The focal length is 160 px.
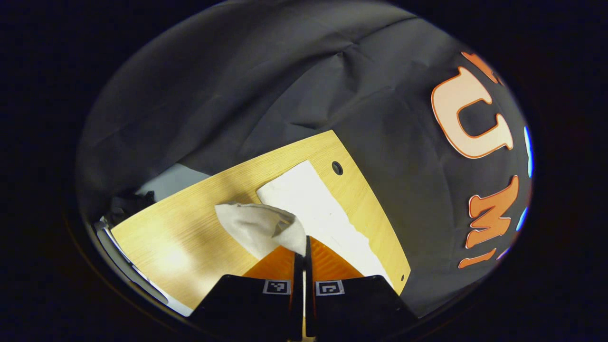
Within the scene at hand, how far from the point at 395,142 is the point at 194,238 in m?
0.58

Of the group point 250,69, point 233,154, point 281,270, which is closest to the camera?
point 281,270

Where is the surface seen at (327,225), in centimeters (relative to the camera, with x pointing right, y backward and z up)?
(6.0, -35.7, -14.8)

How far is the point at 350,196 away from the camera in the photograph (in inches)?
18.84

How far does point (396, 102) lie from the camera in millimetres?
341

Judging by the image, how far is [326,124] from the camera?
519 millimetres

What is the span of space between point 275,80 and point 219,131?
34.8 centimetres

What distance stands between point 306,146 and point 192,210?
0.35 metres

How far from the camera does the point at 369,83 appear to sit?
33.7 cm

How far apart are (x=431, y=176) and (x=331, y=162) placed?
14.51 inches

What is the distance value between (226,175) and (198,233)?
0.416ft

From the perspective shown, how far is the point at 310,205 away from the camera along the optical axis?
35.4 centimetres

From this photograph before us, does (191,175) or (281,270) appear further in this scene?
(191,175)

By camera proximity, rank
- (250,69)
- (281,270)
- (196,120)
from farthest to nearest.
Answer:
(196,120) > (250,69) > (281,270)

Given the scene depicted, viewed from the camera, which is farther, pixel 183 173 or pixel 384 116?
pixel 183 173

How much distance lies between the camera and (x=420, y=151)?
379 mm

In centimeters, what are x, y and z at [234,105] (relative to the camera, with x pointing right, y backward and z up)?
(-23.3, -43.4, 26.6)

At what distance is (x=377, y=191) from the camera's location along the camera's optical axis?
22.40 inches

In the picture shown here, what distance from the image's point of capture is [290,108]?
18.20 inches

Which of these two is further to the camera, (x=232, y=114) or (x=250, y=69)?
(x=232, y=114)

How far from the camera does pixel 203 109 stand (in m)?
0.38

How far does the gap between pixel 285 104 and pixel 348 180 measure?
36.1 centimetres

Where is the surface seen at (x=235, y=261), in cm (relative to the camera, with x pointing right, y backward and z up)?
(-11.1, -19.4, -16.5)
